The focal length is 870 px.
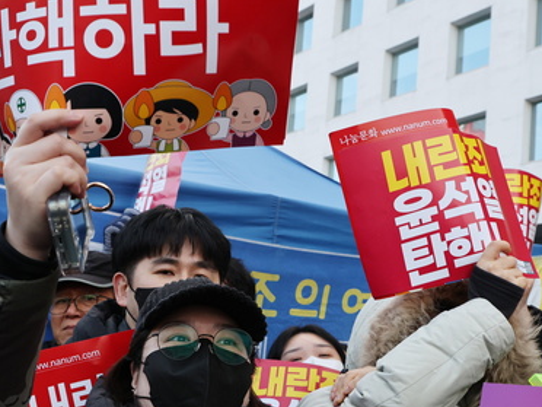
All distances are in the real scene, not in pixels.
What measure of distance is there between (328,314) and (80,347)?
3093 millimetres

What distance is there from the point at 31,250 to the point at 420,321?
57.7 inches

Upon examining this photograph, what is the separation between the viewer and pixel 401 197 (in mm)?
2595

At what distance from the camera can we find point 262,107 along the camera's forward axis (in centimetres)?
197

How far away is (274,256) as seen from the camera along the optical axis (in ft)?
17.6

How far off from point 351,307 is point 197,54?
3.92 m

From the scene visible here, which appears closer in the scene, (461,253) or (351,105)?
(461,253)

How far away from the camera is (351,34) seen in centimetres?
2375

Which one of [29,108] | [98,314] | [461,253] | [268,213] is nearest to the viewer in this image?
[29,108]

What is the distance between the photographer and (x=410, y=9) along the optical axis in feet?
72.5

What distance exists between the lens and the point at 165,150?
72.8 inches

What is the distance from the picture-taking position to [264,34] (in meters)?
1.96

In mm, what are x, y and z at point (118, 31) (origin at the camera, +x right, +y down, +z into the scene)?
(-315, -353, 1812)

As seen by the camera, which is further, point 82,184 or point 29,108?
point 29,108

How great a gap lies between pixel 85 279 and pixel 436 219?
1558mm

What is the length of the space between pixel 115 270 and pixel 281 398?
31.7 inches

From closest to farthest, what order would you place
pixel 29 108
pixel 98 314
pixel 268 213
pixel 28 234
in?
1. pixel 28 234
2. pixel 29 108
3. pixel 98 314
4. pixel 268 213

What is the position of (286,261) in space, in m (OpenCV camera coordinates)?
(0.09, 0.36, 5.40)

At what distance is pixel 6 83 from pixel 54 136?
0.54m

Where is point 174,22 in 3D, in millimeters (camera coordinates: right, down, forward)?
(-207, -382, 1871)

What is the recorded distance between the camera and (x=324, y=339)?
4281 millimetres

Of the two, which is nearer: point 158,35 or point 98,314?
point 158,35

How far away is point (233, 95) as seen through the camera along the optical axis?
194 cm
